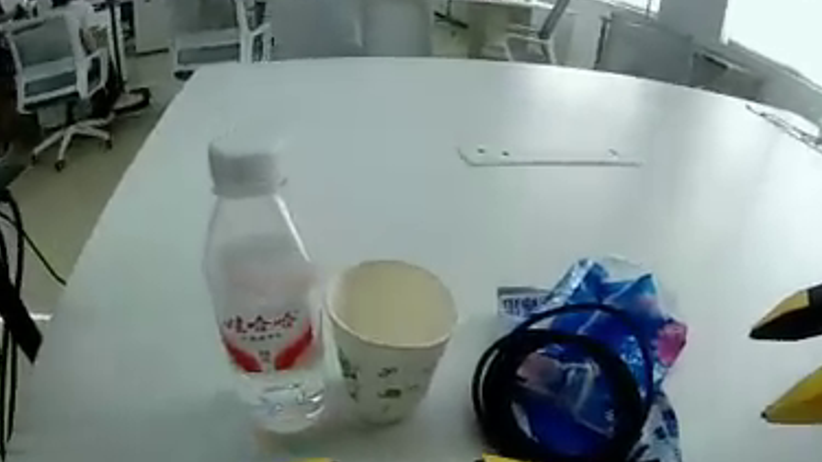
**Question:** Does the plastic bottle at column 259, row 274 stay within the width that fits between gripper fingers opened to 0.022 m? (yes/no)
**Answer:** no

**Question:** Horizontally in the image, is the white paper cup on the left or the right of the plastic bottle?
**Answer:** right

